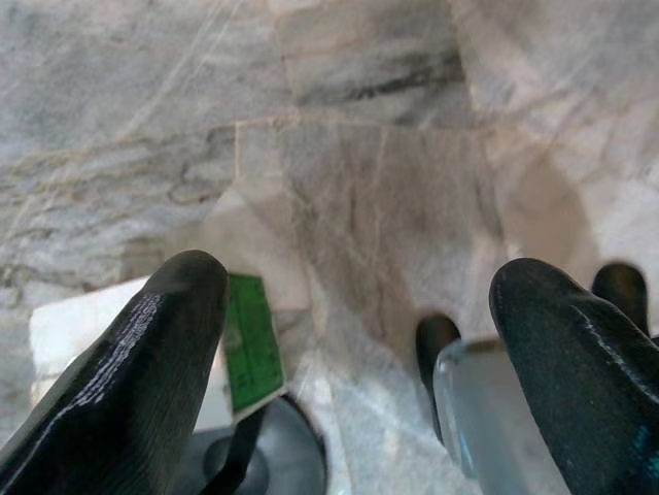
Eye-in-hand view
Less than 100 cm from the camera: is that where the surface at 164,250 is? Yes
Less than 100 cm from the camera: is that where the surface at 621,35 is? Yes
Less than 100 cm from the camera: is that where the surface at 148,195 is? Yes
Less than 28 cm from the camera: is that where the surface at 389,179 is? No
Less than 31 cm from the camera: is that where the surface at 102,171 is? No
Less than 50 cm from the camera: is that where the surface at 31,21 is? No
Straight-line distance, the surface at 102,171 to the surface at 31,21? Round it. Roughly 32 cm
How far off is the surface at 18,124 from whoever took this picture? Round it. Roughly 78 cm
